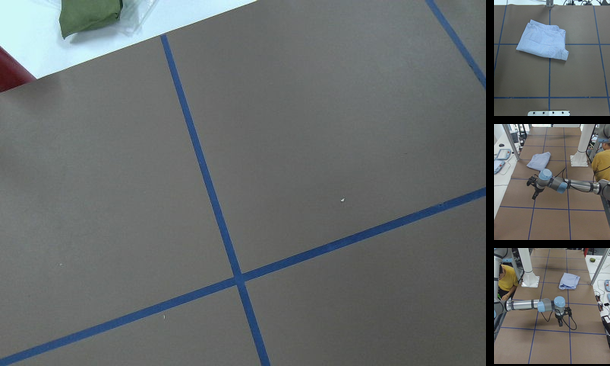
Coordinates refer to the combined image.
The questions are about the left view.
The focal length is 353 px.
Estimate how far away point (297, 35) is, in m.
0.536
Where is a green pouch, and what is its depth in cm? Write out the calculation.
Location: (91, 14)
Opposite edges: (58, 19), (119, 19)
Apparent span = 119 - 58 = 61 px
Actual span: about 12.2 cm
Distance from the camera = focal length * actual span / apparent span = 353 * 12.2 / 61 = 70.6 cm
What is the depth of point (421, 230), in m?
0.426
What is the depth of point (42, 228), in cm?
48.3
